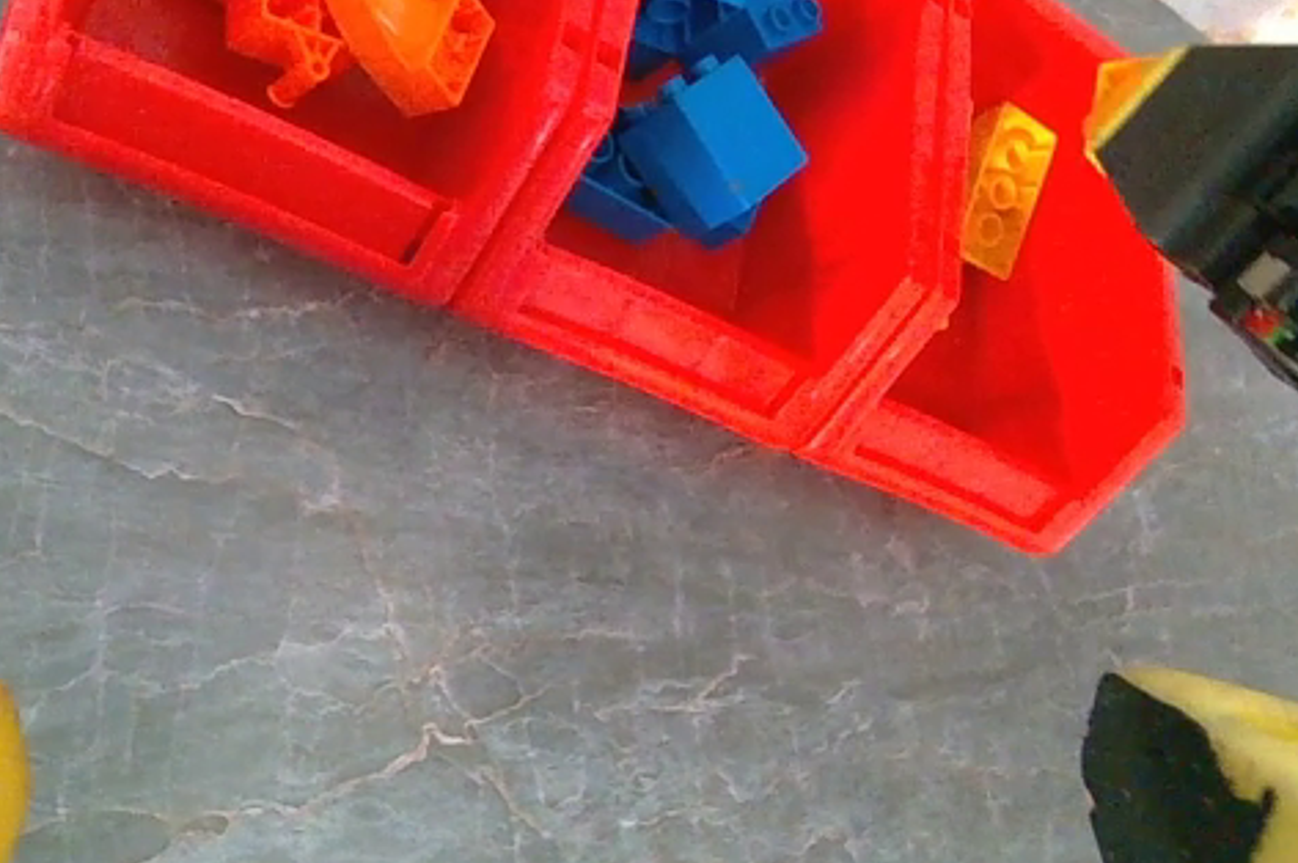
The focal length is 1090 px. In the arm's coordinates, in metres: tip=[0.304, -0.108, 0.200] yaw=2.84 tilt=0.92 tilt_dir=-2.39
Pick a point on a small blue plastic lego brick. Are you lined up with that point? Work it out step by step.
Small blue plastic lego brick: at (716, 147)
Where the gripper would land if lowered vertically: (109, 699)
Gap right in the image ≈ 0.136 m
Gap up in the image ≈ 0.148 m
Image right, in the arm's axes = (cos(yaw), sin(yaw)) = (cos(2.84), sin(2.84)) = (-0.955, 0.297)
Image up, in the arm's axes = (-sin(yaw), cos(yaw)) = (-0.297, -0.955)
Move = gap right × image right + gap up × image up = 0.136 × (-0.955, 0.297) + 0.148 × (-0.297, -0.955) = (-0.174, -0.101) m
Goal = tip + move = (0.304, -0.108) + (-0.174, -0.101) = (0.130, -0.209) m
Length of the move = √((-0.174)² + (-0.101)²) = 0.201 m
Lined up (within 0.02 m)? 0.201 ≥ 0.02, so no
